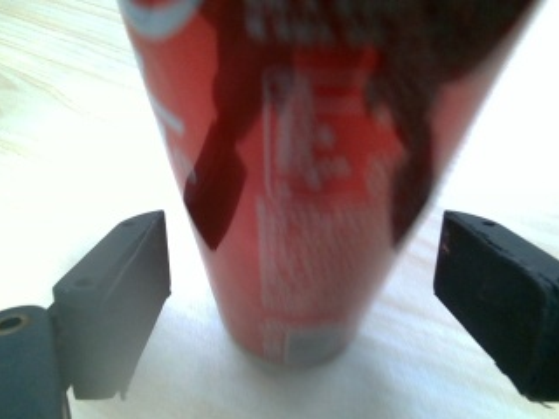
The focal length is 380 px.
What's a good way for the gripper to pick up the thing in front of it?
Close the jaws gently around its sides, keeping it upright and squeezing only enough to hold it without denting it.
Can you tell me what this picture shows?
A blurry close-up of a red can with pale printing standing on a light, wood-grained surface, with dark gripper fingers on either side.
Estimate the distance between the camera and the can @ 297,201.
I'd estimate 7.2 cm.
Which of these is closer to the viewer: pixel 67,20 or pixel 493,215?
Going with pixel 493,215.
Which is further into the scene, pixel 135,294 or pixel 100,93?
The more distant is pixel 100,93.
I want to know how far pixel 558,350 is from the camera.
The camera is 6.8 cm from pixel 558,350.
